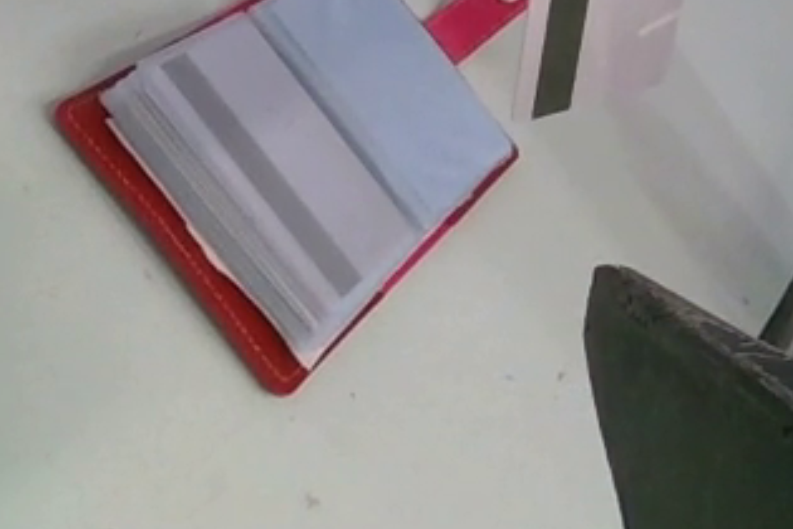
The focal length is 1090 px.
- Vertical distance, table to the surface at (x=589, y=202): 0 cm.
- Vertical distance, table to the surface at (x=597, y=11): 12 cm.
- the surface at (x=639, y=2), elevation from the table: 13 cm.
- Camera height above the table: 25 cm.
